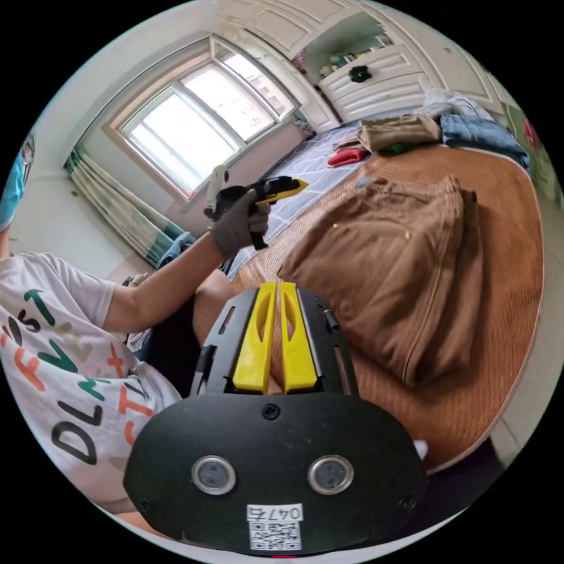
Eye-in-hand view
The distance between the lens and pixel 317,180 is 32.6 in.
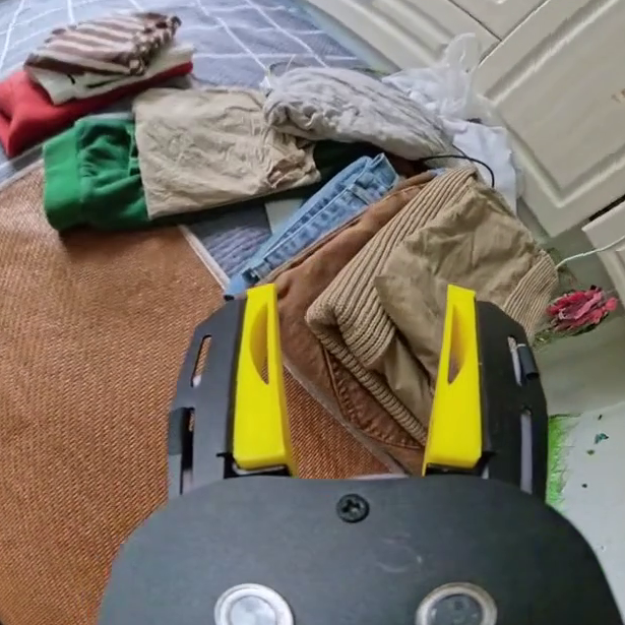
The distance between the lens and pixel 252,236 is 15.6 in.
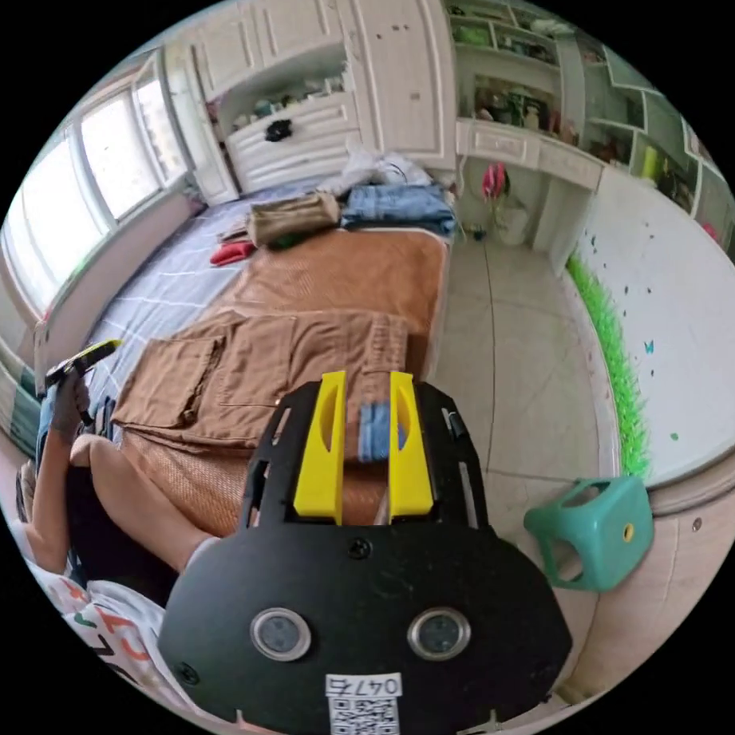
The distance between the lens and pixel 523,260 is 62.0 in.
